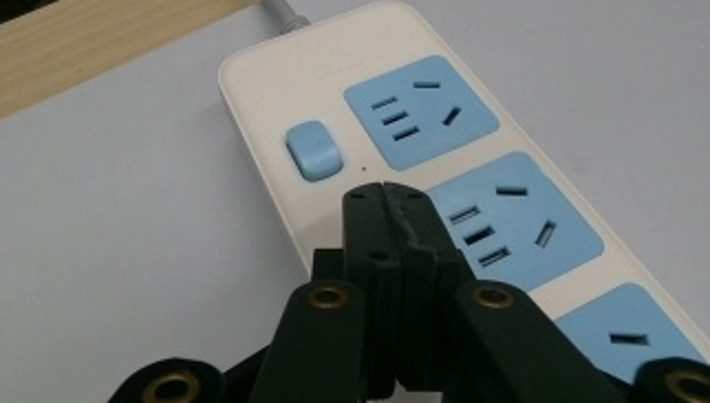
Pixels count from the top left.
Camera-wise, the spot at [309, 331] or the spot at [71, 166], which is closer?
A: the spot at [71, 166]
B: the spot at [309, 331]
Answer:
B
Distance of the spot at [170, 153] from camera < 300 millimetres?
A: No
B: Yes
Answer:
B
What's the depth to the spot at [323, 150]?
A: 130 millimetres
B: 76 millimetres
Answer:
A
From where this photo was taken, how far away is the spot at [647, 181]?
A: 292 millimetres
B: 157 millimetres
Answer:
B
